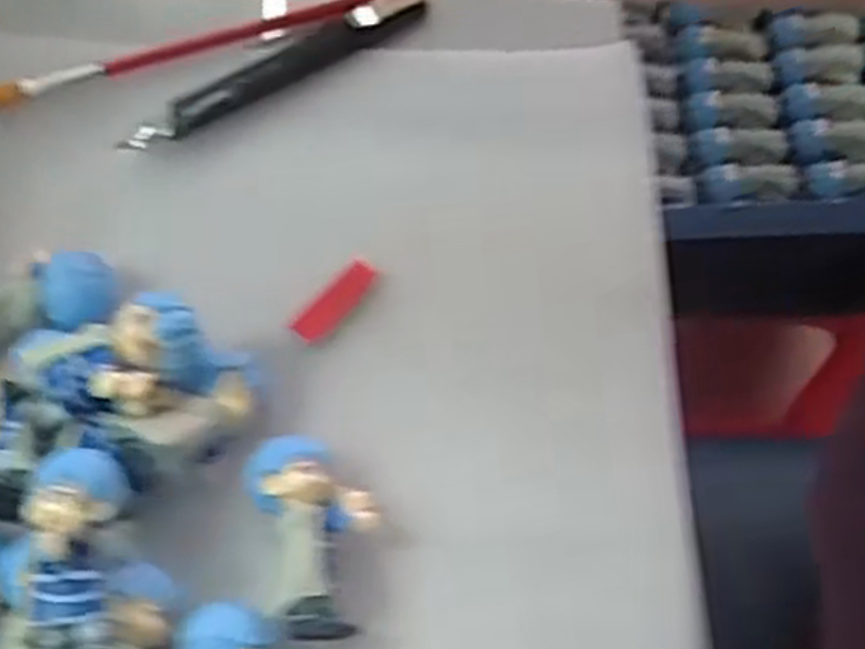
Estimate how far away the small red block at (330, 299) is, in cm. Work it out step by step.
Edges: (298, 340), (373, 266)
Real size ≈ 3.8 cm
Size in the image = sqrt((373 - 298)^2 + (340 - 266)^2) = 105 px
Focal length ≈ 1060 px
Distance = focal length * real size / size in the image = 1060 * 3.8 / 105 = 38.4 cm
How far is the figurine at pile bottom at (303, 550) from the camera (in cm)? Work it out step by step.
Edges: (298, 434), (333, 640)
Real size ≈ 6.6 cm
Size in the image = sqrt((333 - 298)^2 + (640 - 434)^2) = 209 px
Distance = focal length * real size / size in the image = 1060 * 6.6 / 209 = 33.5 cm
